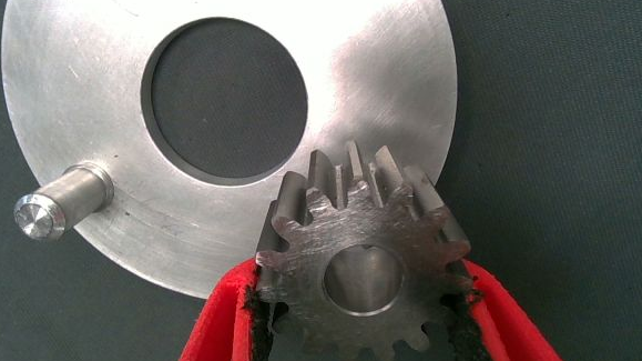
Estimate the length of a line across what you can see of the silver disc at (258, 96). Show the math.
Real size ≈ 13.5 cm
Endpoints: (6, 96), (456, 96)
Size in pixels = 456 − 6 = 450 px
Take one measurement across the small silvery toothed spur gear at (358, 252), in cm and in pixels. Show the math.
Real size ≈ 4.0 cm
Endpoints: (288, 173), (422, 325)
Size in pixels = √((422 − 288)² + (325 − 173)²) = 203 px
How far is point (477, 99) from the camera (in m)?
0.13
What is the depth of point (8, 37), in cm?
12.4
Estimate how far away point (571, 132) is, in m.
0.13
